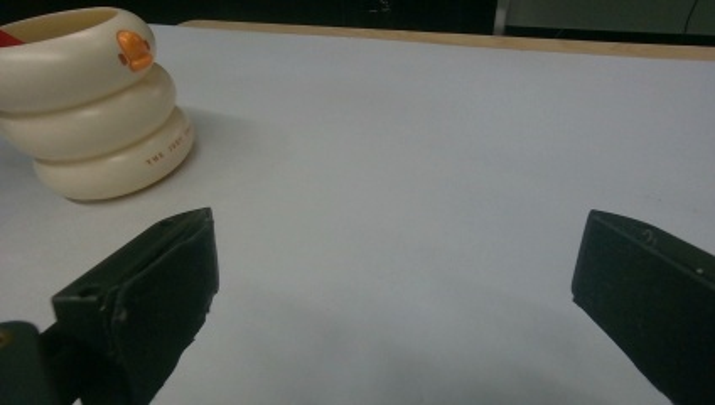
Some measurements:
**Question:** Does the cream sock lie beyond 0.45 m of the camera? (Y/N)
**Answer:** I don't see the cream sock anywhere in the frame.

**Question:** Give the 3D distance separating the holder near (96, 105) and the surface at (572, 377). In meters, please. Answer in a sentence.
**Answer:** Going straight from the holder near (96, 105) to the surface at (572, 377) covers 0.268 m.

